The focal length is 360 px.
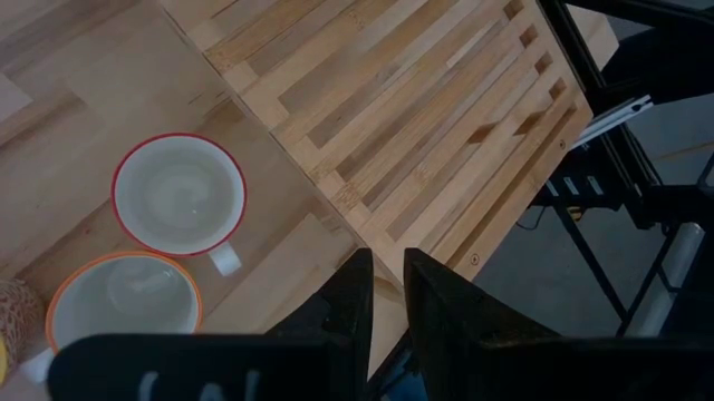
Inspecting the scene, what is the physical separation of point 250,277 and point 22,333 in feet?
0.568

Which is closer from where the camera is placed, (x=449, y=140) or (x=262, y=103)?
(x=262, y=103)

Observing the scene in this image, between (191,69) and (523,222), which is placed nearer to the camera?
(191,69)

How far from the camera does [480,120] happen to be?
0.279 meters

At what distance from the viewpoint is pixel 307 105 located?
8.62 inches

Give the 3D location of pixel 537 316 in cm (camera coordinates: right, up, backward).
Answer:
(84.8, -54.2, -171.6)

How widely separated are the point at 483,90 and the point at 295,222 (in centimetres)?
22.3

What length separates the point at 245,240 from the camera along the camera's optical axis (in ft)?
1.194

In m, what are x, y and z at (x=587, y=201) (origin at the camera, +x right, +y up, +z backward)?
(0.442, 0.005, -0.697)

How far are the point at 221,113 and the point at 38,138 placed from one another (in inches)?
5.70

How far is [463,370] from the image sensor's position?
63mm

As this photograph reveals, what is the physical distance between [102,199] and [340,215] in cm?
22.7

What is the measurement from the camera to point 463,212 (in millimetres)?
275

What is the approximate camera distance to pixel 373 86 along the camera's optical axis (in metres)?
0.241

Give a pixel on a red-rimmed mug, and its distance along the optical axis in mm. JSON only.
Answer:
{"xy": [177, 195], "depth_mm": 324}

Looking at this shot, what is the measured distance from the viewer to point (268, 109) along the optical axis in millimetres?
209

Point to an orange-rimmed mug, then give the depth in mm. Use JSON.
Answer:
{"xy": [123, 300], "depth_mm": 313}

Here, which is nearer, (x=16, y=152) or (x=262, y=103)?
(x=262, y=103)

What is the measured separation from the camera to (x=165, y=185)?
1.034 feet
